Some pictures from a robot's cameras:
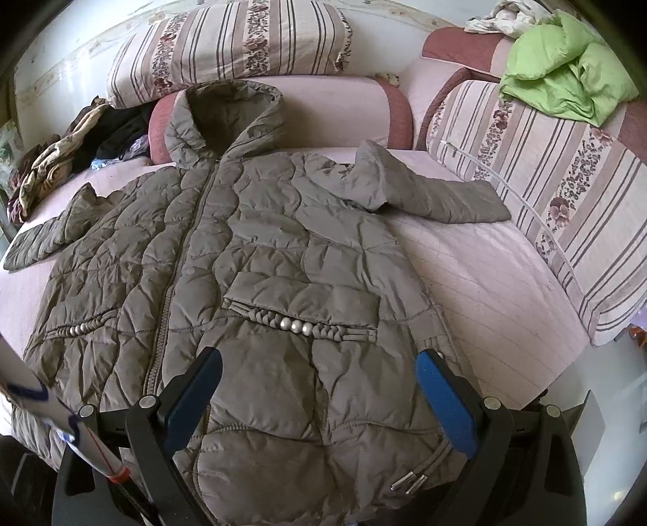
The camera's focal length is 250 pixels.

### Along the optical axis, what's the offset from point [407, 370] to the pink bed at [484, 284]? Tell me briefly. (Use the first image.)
Roughly 12.6 centimetres farther from the camera.

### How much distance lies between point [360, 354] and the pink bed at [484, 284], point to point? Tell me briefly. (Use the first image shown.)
25.0 centimetres

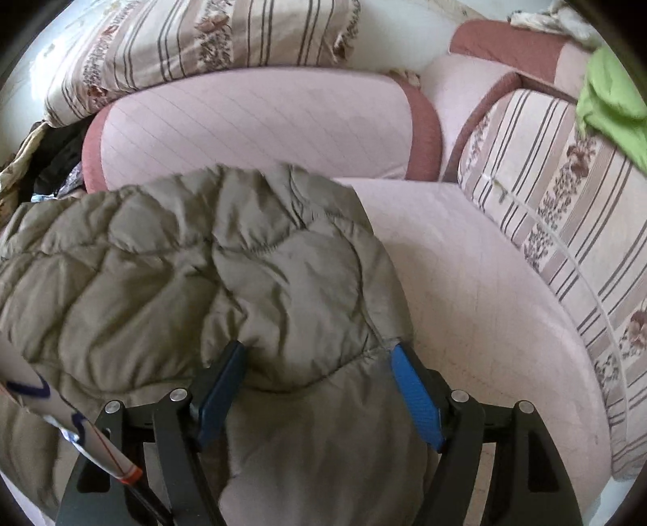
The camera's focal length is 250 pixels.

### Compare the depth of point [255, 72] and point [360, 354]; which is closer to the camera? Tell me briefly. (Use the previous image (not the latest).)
Going with point [360, 354].

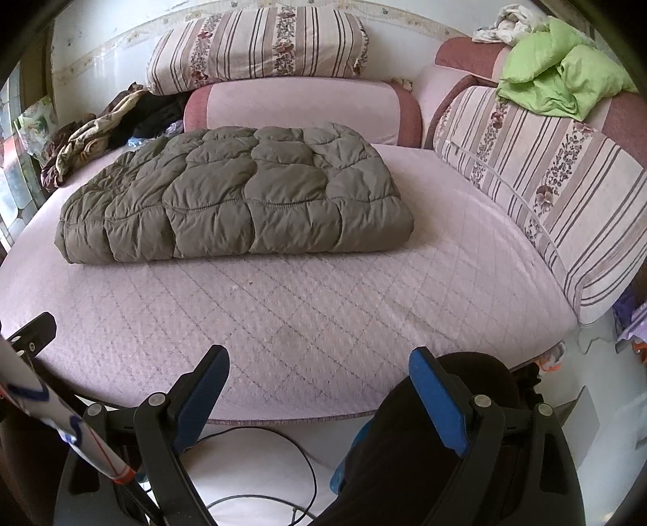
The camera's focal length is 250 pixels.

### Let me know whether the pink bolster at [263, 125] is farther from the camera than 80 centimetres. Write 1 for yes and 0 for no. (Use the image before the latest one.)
0

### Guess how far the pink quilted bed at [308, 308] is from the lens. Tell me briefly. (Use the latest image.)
About 27.8 centimetres.

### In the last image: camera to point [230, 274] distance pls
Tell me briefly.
About 29.9 centimetres.

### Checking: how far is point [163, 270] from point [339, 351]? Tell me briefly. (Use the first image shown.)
Straight line: 20.5 centimetres.

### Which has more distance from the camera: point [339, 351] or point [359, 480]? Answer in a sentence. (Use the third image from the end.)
Point [339, 351] is farther.

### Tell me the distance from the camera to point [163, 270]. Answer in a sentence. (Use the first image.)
Point [163, 270] sits about 23.6 centimetres away.

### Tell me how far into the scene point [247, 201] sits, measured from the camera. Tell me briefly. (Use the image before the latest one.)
16.5 centimetres from the camera.

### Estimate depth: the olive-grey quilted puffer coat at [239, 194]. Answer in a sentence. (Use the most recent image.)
It's roughly 26.9 centimetres from the lens.

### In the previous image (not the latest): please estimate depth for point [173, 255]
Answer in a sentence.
It's roughly 14.1 centimetres from the lens.

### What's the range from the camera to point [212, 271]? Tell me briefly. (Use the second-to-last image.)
About 14.4 centimetres.

